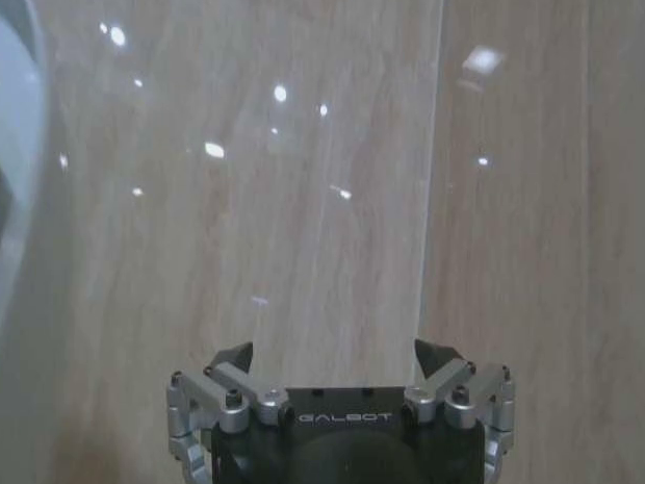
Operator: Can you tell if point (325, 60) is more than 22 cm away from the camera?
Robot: Yes
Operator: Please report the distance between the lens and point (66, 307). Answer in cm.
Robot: About 39.8 cm
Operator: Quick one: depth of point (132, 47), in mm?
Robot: About 456 mm
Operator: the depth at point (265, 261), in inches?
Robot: About 18.1 in
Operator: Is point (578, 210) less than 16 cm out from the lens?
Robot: No
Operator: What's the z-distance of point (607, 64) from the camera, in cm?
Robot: About 26.6 cm
